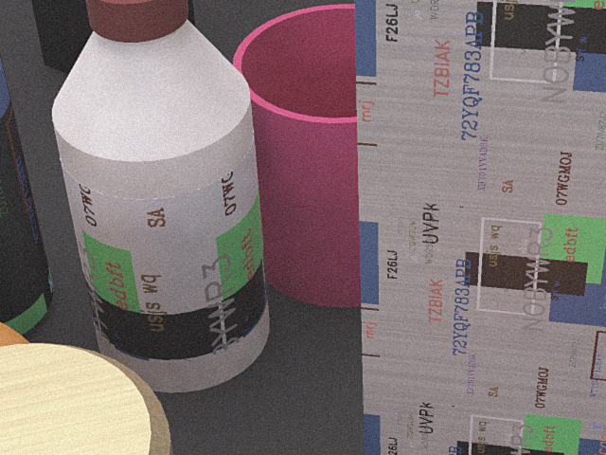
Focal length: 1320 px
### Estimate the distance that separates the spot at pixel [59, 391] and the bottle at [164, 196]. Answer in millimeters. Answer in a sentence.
distance from the spot at pixel [59, 391] to the bottle at [164, 196] is roughly 105mm

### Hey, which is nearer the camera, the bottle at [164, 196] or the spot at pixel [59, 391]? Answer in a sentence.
In this photo, of the bottle at [164, 196] and the spot at pixel [59, 391], the one closer to the camera is the spot at pixel [59, 391].

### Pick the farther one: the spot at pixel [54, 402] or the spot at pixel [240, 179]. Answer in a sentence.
Comparing the spot at pixel [240, 179] and the spot at pixel [54, 402], the more distant object is the spot at pixel [240, 179].

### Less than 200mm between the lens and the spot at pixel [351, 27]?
Nope

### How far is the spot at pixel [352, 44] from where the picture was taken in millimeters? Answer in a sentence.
In camera coordinates, the spot at pixel [352, 44] has a depth of 500mm.

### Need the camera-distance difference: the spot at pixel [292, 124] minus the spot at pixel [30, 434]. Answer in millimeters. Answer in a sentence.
Compared with the spot at pixel [30, 434], the spot at pixel [292, 124] is farther from the lens by 139mm.

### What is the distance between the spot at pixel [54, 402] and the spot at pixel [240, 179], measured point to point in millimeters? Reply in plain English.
Straight-line distance, the spot at pixel [54, 402] to the spot at pixel [240, 179]: 130mm.

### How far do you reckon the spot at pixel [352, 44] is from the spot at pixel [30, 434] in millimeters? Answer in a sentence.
The spot at pixel [352, 44] and the spot at pixel [30, 434] are 245mm apart.

